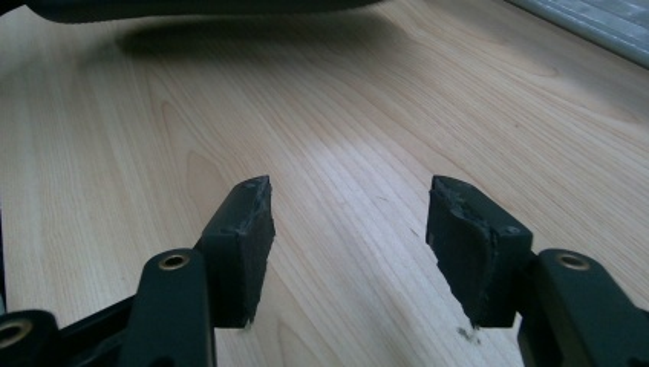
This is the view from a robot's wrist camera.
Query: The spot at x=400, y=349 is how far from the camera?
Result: The depth is 14.6 cm.
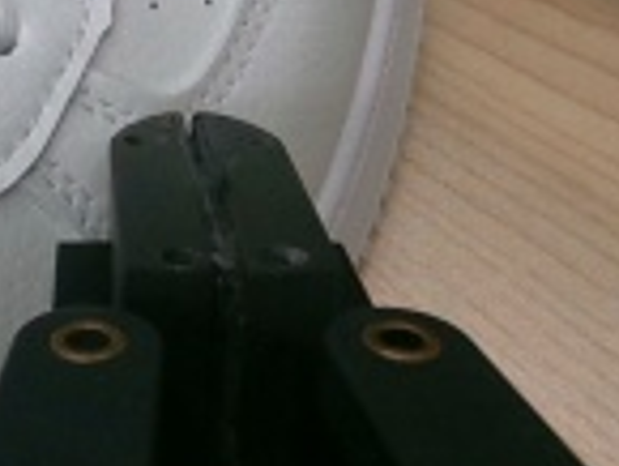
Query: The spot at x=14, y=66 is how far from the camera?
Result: The depth is 9.7 cm.
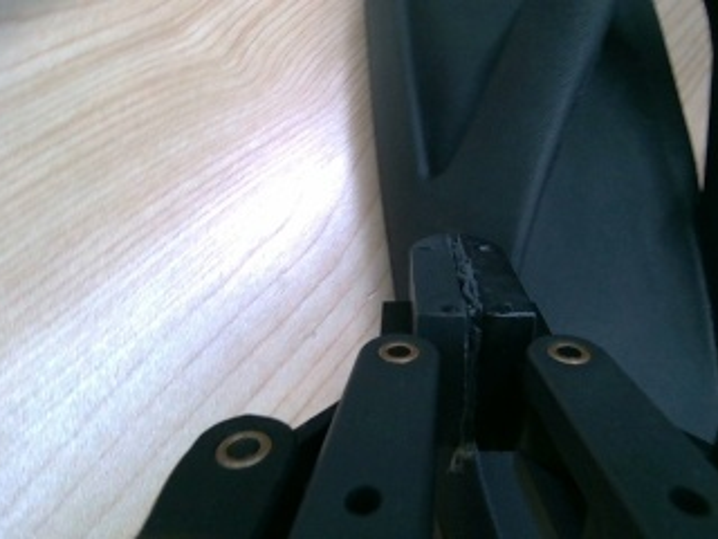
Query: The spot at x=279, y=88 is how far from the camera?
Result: The depth is 15.6 cm.
